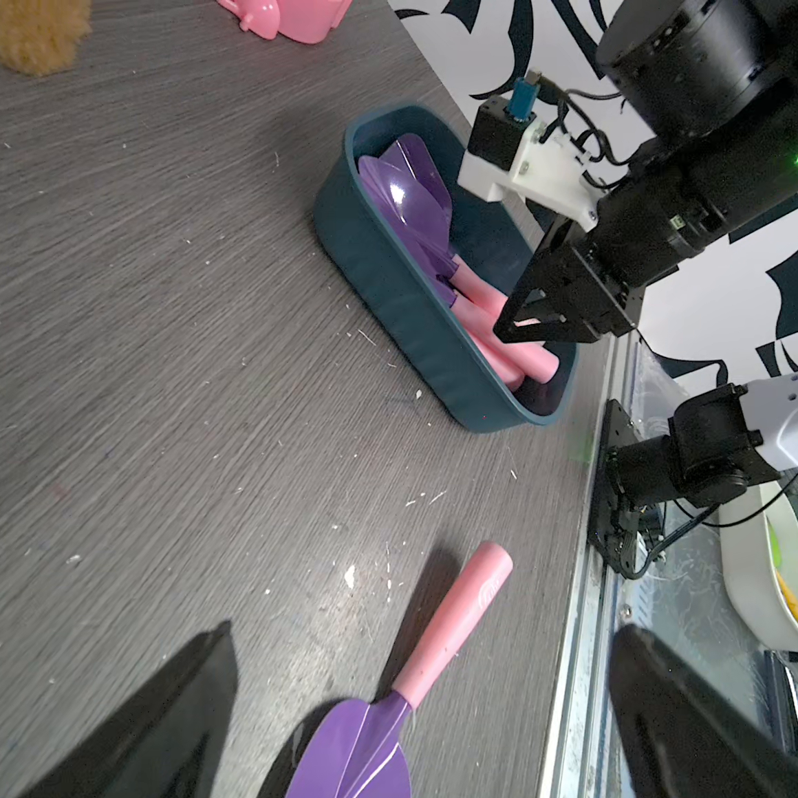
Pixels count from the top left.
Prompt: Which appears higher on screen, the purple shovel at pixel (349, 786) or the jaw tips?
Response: the jaw tips

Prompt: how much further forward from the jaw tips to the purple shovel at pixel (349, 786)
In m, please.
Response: 0.06 meters

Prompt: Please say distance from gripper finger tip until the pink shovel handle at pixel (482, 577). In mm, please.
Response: 202 millimeters

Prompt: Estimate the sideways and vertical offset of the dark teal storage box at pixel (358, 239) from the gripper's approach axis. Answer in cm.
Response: left: 4 centimeters, up: 4 centimeters

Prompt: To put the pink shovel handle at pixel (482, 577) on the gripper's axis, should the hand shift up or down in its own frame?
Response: down

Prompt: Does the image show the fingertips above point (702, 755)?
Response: yes

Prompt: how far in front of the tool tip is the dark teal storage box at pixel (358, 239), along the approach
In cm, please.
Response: 25 centimeters

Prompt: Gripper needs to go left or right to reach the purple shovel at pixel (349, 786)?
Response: left

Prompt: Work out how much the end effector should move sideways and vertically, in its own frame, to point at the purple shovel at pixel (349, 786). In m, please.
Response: left: 0.03 meters, down: 0.17 meters

